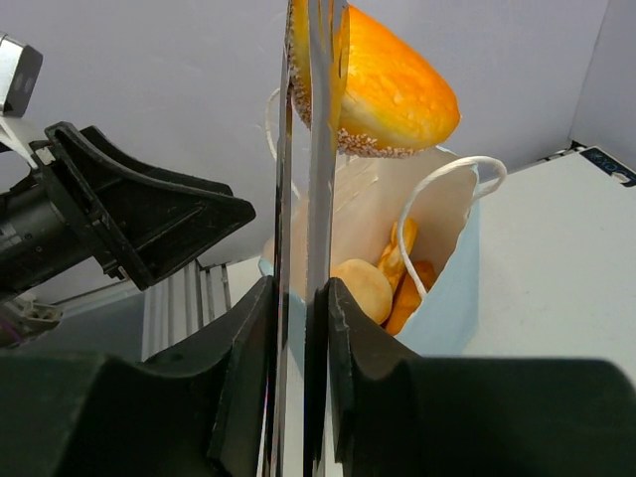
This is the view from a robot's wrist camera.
Comparing the point at (193, 371) with the point at (267, 22), the object at greater depth is the point at (267, 22).
Of the pair the point at (72, 230) and the point at (346, 293), the one farther out is the point at (72, 230).
The point at (72, 230) and the point at (267, 22) are 36.9cm apart.
